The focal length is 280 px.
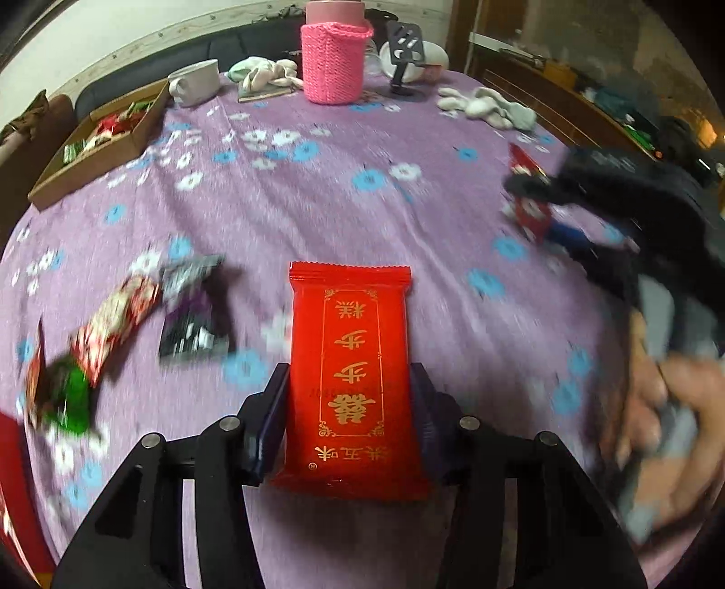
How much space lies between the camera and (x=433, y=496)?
9.8 cm

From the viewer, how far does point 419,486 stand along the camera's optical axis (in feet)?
0.273

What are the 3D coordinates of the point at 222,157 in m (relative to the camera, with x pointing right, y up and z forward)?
(-0.114, 0.126, 0.212)

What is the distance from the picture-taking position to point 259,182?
0.637 feet

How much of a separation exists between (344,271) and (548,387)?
0.134 meters

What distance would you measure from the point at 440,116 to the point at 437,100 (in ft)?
0.235

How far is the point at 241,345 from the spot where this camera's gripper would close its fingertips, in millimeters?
55

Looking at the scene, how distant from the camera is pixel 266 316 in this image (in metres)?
0.142

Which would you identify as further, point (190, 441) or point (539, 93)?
point (539, 93)

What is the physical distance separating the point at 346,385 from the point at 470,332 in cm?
7.8

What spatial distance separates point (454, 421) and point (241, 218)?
173 millimetres

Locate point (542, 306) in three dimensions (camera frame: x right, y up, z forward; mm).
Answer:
(127, -6, 153)

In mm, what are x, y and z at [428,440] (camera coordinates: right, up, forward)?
(24, -43, 74)

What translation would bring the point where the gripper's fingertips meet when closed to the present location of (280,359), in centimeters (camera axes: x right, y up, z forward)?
(-3.3, 0.5, 0.1)

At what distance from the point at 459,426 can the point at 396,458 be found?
31 mm

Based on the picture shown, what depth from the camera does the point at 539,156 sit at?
0.254 meters

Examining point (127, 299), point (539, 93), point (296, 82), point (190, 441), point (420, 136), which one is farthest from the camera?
point (539, 93)

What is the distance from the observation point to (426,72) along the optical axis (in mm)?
342

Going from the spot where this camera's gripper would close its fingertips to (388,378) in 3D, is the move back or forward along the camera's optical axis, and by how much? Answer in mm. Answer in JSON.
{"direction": "back", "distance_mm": 23}

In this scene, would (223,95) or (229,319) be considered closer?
(229,319)

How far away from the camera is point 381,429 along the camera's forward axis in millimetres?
95

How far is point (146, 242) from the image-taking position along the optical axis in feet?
0.539

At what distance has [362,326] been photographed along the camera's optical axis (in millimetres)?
121

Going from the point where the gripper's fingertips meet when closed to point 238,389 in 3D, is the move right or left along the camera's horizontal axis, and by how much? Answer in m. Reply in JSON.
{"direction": "left", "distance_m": 0.053}

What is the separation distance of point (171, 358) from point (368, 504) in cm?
12.1

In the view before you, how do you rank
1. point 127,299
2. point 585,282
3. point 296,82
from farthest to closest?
point 296,82, point 585,282, point 127,299

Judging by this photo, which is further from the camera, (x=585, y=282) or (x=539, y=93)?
(x=539, y=93)
